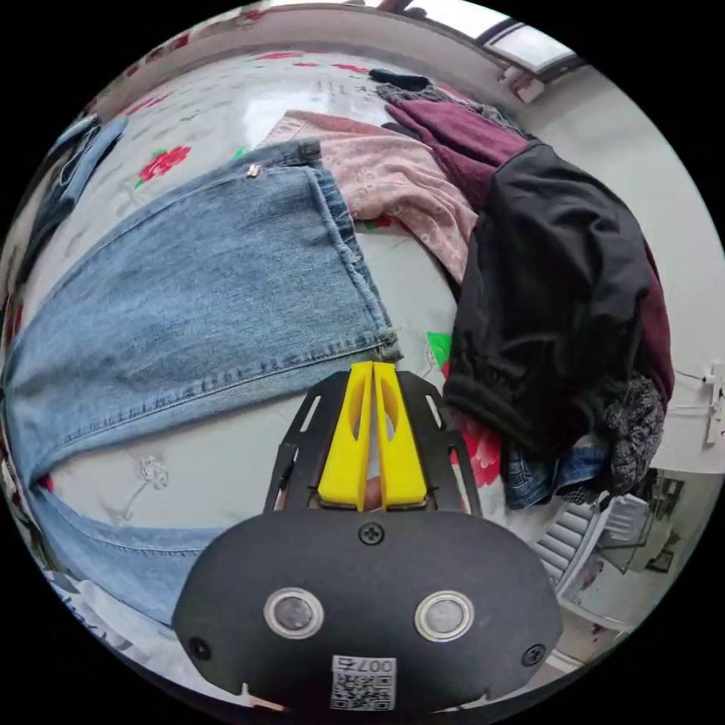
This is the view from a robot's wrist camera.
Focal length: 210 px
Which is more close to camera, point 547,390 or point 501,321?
Point 547,390.
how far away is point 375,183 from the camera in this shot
Roughly 0.202m.
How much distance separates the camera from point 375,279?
Roughly 0.223m.
